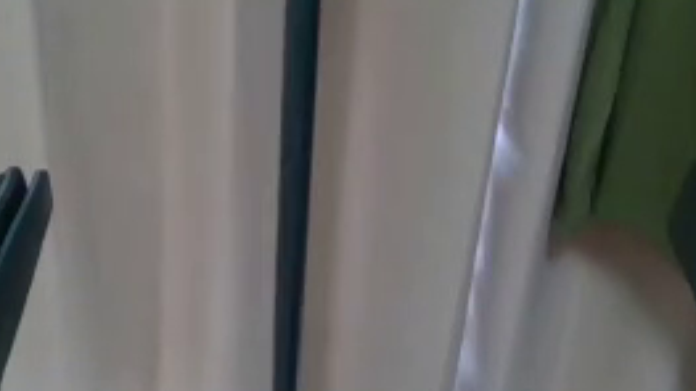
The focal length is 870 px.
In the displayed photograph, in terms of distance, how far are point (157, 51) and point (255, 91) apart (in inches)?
3.70

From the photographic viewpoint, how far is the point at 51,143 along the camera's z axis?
77.5 cm

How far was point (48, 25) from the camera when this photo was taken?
0.718 metres

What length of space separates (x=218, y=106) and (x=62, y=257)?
0.792 feet

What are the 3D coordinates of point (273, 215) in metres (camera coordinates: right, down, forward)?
(-0.072, 0.018, 0.814)

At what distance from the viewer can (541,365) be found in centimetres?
90.0

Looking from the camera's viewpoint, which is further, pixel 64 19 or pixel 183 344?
pixel 183 344

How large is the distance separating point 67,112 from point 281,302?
0.279m

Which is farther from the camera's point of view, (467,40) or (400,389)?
(400,389)

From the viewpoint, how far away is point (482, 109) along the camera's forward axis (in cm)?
73.3

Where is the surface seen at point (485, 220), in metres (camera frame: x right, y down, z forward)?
(0.121, 0.022, 0.791)

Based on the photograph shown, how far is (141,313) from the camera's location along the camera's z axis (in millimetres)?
911

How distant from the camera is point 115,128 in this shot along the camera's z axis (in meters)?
0.786

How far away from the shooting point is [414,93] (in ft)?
2.467

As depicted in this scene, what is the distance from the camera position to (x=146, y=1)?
72.8cm

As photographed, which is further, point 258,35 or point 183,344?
point 183,344

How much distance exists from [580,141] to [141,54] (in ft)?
1.244

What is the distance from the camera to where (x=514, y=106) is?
0.729 metres

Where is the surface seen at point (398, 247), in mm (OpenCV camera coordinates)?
(45, 48, 828)

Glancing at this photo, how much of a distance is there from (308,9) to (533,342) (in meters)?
0.469

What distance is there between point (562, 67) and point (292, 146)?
0.247 meters
